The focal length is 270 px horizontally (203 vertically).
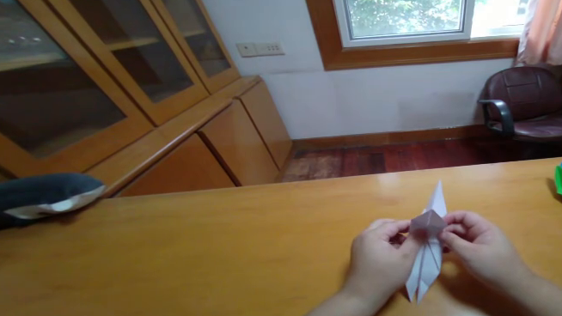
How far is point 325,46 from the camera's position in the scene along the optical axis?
151.6 cm

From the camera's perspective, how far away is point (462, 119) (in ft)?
5.07

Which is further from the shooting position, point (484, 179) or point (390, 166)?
point (390, 166)

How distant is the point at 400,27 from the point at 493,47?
4.14 m

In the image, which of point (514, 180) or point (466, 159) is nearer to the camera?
point (514, 180)

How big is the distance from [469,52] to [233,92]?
4.435 ft

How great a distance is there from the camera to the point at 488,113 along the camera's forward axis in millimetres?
1276

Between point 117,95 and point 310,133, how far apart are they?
47.22 inches

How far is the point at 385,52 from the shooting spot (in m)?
1.44

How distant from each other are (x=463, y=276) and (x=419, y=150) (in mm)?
1618

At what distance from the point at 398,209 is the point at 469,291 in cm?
20.2

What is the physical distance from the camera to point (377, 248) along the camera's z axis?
0.29 metres

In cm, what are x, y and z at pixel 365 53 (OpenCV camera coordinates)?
(45.8, -80.6, 147.4)

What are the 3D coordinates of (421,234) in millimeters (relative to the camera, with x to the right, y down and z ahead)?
(167, 129, 305)

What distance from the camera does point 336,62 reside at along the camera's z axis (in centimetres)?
157.1

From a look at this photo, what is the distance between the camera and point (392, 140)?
1.83 meters

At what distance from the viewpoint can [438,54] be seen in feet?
4.47

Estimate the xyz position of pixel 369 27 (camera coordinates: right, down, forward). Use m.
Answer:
(1.538, -3.258, 4.727)

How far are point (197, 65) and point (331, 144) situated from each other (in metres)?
1.00

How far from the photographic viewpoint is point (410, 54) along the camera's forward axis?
1405 mm
